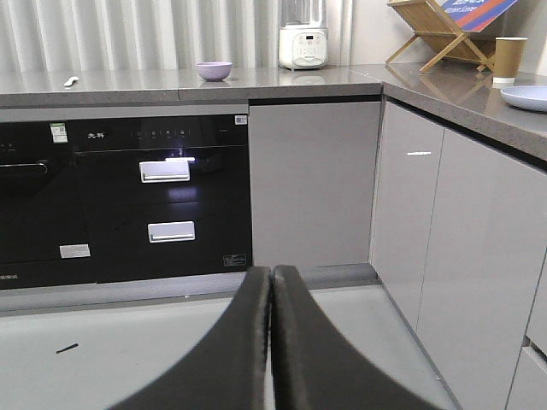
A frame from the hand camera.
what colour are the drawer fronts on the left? They're black.
Along the viewing direction, how far away is the wooden rack seen at [431, 35]? 1.76 m.
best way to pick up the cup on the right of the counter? Grip its sides gently, keep it upright.
Report the depth value at point [232, 251]. 1.62 m.
Quick one: depth of point [432, 367]? 1.31 m.
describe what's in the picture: A kitchen corner with black and grey cabinet fronts under a counter that holds a small bowl, a white appliance, a wooden rack, a cup and a plate or shallow dish.
Work out which of point [232, 126] and point [430, 391] is closer to the camera. Point [430, 391].
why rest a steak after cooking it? Resting helps the meat hold on to its juices when you cut it.
